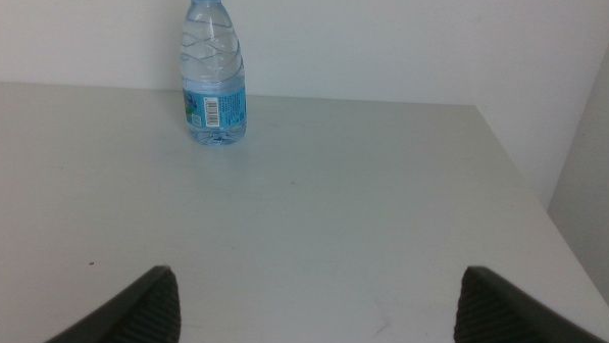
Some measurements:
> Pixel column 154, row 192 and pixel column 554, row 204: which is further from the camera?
Pixel column 554, row 204.
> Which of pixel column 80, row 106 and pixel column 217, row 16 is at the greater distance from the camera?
Pixel column 80, row 106.
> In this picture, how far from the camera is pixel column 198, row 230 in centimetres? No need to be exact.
Roughly 38 cm.
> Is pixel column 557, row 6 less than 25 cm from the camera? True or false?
False.
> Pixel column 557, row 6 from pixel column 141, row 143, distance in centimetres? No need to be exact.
Roughly 52 cm.
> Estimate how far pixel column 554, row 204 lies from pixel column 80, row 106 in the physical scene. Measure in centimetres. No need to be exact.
Roughly 70 cm.
